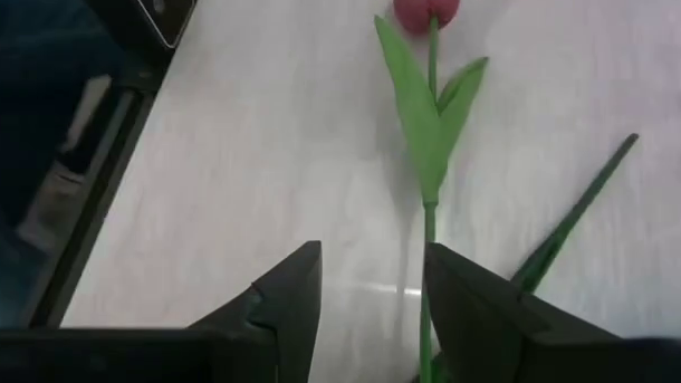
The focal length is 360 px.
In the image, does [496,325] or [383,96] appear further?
[383,96]

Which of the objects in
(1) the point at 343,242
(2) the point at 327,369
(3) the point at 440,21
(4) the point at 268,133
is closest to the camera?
(2) the point at 327,369

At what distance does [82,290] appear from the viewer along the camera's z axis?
147 millimetres

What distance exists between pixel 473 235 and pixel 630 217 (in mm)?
82

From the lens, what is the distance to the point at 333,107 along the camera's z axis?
0.19m

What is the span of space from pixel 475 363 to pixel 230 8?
0.22 meters

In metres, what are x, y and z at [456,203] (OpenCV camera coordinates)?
(0.055, 0.006, 0.173)

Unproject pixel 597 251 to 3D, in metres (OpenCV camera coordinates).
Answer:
(0.121, 0.028, 0.167)

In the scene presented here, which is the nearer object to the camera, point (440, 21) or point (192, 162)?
point (192, 162)

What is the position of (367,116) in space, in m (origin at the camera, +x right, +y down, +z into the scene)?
(0.014, -0.039, 0.190)

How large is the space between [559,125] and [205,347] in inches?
8.43

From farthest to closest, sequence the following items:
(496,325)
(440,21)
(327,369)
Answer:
1. (440,21)
2. (327,369)
3. (496,325)

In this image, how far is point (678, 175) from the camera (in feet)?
0.61

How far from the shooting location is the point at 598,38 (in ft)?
0.73

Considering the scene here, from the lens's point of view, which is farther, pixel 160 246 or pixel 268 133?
pixel 268 133

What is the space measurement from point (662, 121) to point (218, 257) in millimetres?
248

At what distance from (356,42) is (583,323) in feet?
0.61

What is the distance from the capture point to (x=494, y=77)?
20.5 cm

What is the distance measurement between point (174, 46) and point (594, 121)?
0.23 m

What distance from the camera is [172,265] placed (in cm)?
15.3

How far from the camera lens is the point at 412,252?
0.16 meters

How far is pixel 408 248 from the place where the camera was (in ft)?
0.53

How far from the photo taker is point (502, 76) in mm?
206
